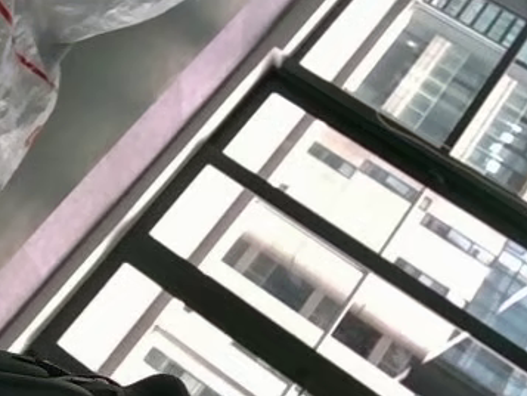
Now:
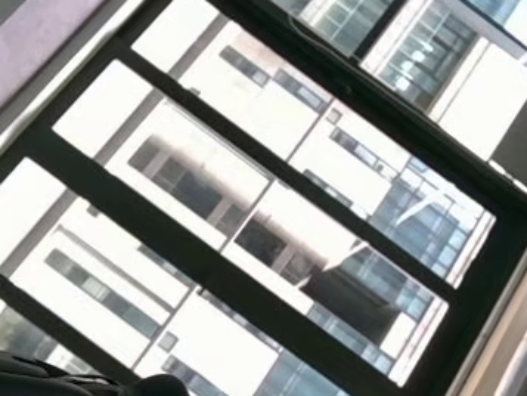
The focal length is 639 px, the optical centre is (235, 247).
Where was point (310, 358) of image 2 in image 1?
out of view
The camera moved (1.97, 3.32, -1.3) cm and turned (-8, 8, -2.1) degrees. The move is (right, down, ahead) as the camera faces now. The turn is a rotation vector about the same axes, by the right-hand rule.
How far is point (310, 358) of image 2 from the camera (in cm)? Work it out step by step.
Match in image 1: out of view, so can't triangulate
Depth ≈ 290.1 cm
